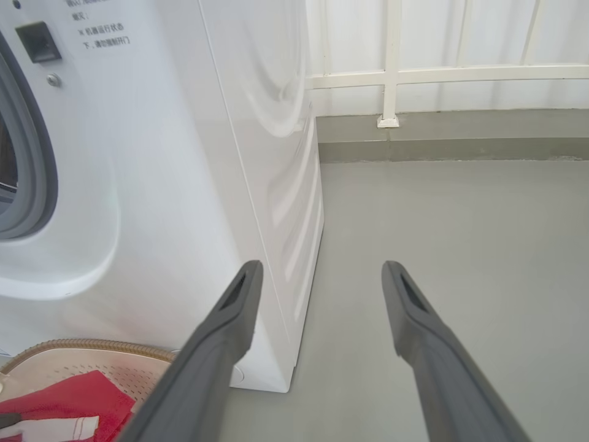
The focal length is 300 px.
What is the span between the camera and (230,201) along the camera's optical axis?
0.26 metres

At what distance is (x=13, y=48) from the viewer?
0.22 meters

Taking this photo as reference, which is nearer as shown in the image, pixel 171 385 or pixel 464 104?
pixel 171 385

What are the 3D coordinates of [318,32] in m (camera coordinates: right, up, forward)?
(0.083, 0.667, 1.108)

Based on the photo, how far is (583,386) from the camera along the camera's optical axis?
0.40 m

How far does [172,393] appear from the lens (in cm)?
6.2

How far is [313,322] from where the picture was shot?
56.6cm

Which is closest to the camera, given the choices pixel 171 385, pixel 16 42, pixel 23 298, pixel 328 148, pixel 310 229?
pixel 171 385

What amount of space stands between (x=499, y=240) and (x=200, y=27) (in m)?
0.76

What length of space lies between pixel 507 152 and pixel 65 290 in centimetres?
120.7

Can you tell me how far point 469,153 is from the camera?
1.01m

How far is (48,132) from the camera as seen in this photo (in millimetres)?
254

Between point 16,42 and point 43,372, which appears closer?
point 16,42

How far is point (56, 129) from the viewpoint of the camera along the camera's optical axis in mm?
250

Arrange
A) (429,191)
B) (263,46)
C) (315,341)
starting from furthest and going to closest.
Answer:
(429,191), (315,341), (263,46)

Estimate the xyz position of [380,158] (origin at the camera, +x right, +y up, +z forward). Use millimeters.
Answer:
(303, 224, 1078)

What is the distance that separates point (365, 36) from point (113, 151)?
1130 millimetres

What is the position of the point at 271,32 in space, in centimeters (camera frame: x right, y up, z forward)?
(-2.6, 21.4, 35.8)

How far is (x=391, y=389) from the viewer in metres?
0.45

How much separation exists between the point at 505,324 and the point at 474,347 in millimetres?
86

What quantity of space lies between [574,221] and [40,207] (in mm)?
1044

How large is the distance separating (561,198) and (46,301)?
114.9 centimetres

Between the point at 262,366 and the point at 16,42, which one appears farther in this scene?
the point at 262,366
